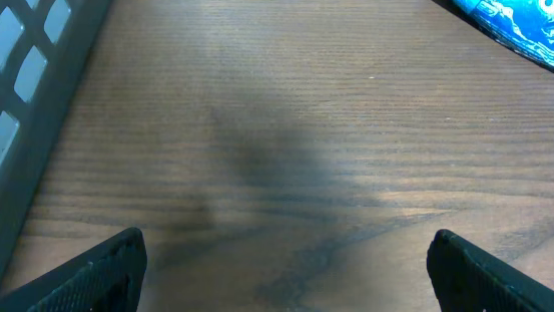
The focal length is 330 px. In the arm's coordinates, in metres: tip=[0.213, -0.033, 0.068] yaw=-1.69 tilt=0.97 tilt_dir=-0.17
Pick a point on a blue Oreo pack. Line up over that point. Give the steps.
Blue Oreo pack: at (533, 17)
Where the gripper would land: (269, 276)
Offset right in the image ≈ 0.187 m
Offset up in the image ≈ 0.172 m
Image right, in the arm's axes = (cos(yaw), sin(yaw)) = (cos(-1.69), sin(-1.69)) = (-0.119, -0.993)
Image up, in the arm's axes = (-sin(yaw), cos(yaw)) = (0.993, -0.119)
Move = offset right × image right + offset up × image up = 0.187 × (-0.119, -0.993) + 0.172 × (0.993, -0.119) = (0.149, -0.206) m
New position = tip + move = (0.213, -0.033) + (0.149, -0.206) = (0.362, -0.239) m
Length of the move = √(0.149² + (-0.206)²) = 0.254 m
Lined up before the move (within 0.02 m)? 0.254 ≥ 0.02, so no
